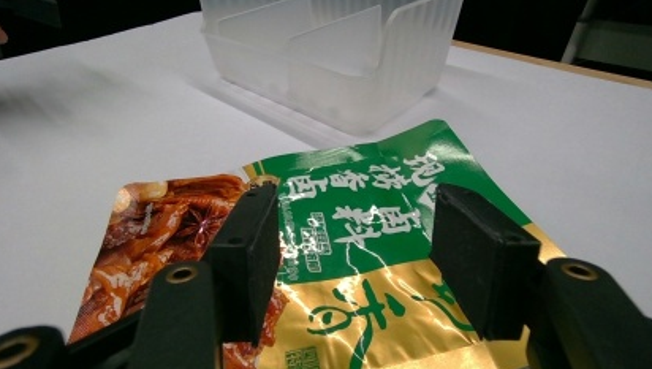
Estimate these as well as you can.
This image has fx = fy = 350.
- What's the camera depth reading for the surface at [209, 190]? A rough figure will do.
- 219 millimetres
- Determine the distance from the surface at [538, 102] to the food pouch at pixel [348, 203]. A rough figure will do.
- 230 millimetres
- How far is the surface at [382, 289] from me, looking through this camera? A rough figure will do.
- 165 millimetres
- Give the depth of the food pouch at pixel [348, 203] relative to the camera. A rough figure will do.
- 204 millimetres
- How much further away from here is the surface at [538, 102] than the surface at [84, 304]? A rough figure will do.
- 148 millimetres
